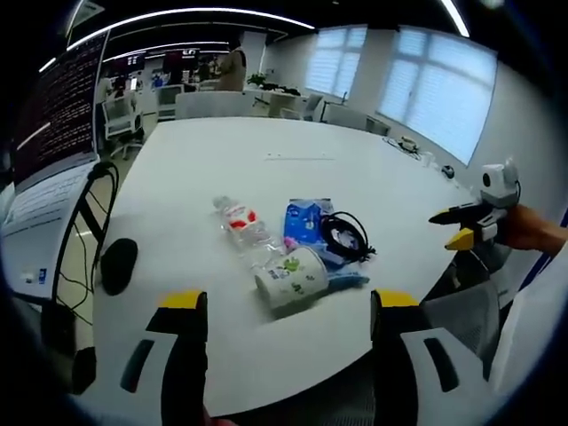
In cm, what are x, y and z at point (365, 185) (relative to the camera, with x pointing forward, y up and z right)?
(58.7, 8.6, 25.2)

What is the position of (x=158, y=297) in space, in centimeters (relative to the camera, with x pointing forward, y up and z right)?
(19.8, -12.3, -18.7)

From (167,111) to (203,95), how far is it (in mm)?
1793

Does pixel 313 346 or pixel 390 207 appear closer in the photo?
pixel 313 346

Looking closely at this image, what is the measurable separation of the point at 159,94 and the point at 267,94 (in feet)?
6.568

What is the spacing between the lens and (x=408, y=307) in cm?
6.6

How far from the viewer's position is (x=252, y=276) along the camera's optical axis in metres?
0.269

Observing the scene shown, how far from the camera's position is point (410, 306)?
0.066 metres

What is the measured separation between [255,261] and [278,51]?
670.1 cm

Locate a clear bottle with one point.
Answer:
[242, 221]

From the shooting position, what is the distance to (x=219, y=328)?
0.195 metres

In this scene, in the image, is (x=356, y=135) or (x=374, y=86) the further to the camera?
(x=374, y=86)

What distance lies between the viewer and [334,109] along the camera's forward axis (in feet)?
5.281

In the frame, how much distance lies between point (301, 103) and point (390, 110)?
5.262 ft

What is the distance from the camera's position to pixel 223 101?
96.0 cm

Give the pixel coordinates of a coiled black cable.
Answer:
(344, 236)

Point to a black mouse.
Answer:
(117, 264)

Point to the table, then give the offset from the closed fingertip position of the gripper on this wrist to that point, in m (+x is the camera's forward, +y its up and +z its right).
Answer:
[266, 142], offset (0.586, 0.326, -0.089)

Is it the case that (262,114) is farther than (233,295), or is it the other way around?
(262,114)

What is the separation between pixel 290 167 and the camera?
0.572 metres

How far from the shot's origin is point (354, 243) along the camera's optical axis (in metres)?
0.355

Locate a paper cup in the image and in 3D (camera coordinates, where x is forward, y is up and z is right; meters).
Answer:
(291, 280), at (0.219, -0.083, 0.002)
